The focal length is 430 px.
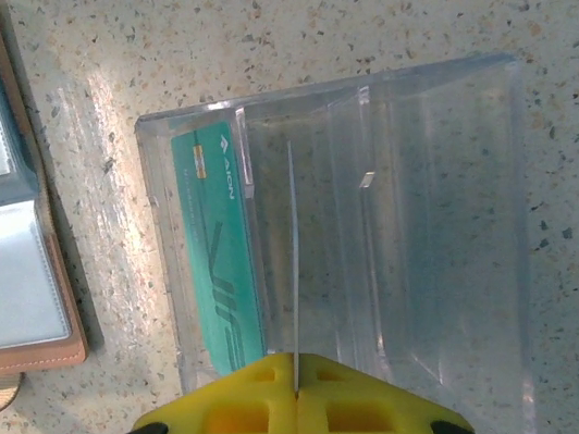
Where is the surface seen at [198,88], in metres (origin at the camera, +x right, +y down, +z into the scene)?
(-0.035, -0.050, 0.166)

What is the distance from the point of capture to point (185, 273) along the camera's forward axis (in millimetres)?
179

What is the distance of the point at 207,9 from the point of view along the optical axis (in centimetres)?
16.1

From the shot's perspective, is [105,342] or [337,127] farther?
[105,342]

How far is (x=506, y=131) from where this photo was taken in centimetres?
15.3

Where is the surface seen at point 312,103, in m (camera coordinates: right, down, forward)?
(0.009, -0.042, 0.159)

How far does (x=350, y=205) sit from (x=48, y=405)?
0.17 metres

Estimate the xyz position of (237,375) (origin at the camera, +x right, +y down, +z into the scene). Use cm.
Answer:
(-1.0, 2.9, 7.9)

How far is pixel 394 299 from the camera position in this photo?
168mm

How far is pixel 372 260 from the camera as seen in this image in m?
0.17

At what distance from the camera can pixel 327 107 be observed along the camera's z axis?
0.16 meters

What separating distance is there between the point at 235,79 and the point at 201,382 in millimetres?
128

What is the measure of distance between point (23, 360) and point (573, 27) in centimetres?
25.5

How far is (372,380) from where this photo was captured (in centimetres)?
7.6

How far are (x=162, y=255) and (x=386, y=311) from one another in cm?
9.5

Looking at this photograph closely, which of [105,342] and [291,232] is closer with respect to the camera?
[291,232]

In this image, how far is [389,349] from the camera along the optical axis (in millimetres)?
172

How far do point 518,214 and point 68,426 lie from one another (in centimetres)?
22.0

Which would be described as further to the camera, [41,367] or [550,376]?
[41,367]

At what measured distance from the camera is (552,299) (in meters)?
0.16

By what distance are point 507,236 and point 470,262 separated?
0.054 ft
